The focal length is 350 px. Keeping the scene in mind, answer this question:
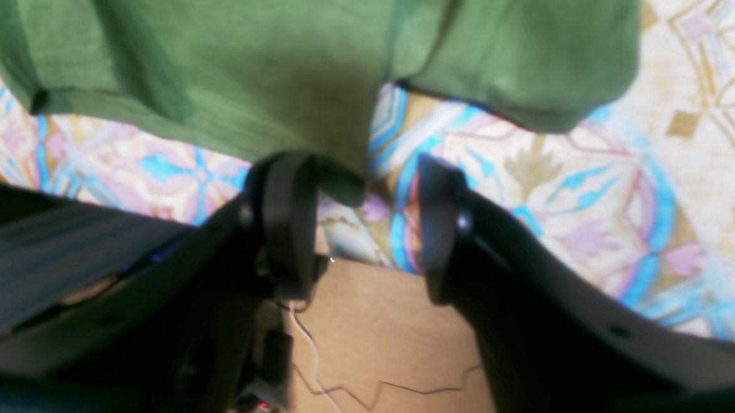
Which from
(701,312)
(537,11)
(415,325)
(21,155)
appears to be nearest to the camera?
(537,11)

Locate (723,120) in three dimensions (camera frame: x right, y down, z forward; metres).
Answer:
(0.103, -0.025, 0.099)

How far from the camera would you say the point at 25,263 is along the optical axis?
27.2 centimetres

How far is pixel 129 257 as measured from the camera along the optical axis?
14.34 inches

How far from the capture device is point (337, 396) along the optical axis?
1159 millimetres

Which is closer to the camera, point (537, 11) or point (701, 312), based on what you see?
point (537, 11)

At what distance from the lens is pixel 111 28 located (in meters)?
0.121

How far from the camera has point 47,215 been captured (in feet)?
1.042

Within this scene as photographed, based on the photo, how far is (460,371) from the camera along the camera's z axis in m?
1.034

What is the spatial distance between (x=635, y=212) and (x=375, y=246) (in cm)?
8.7

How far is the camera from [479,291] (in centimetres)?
8.2

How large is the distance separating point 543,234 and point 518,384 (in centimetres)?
6.2

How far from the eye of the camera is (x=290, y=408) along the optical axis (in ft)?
3.997

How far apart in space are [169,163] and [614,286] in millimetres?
177

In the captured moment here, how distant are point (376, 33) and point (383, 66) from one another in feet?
0.033

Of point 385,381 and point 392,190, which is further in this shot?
point 385,381

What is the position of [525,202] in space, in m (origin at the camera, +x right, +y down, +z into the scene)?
(0.053, -0.001, 0.117)

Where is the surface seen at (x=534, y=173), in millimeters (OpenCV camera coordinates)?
(55, -11, 114)

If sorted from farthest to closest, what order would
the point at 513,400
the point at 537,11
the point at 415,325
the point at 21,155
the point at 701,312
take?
1. the point at 415,325
2. the point at 21,155
3. the point at 701,312
4. the point at 537,11
5. the point at 513,400

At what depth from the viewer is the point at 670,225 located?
110mm

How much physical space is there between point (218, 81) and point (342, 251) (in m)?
0.081

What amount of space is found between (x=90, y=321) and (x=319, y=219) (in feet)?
0.290

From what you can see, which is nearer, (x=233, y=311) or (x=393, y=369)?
(x=233, y=311)
